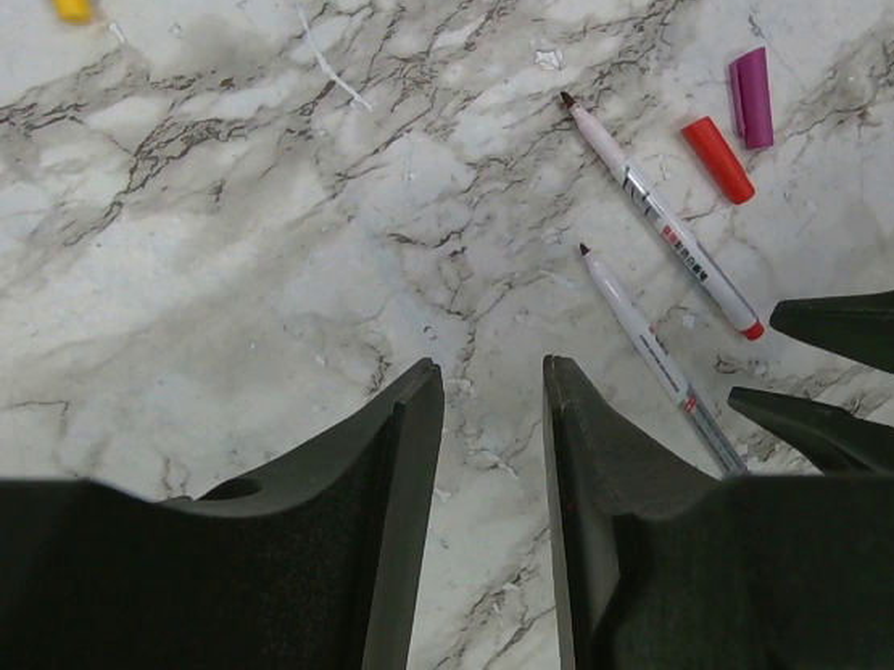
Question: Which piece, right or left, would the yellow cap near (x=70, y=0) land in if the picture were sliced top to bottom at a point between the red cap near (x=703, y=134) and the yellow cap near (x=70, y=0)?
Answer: Left

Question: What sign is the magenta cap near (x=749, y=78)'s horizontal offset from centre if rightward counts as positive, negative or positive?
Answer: Positive

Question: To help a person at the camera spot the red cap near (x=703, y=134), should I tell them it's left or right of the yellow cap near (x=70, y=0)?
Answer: Right

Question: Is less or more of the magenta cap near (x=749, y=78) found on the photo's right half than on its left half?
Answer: More

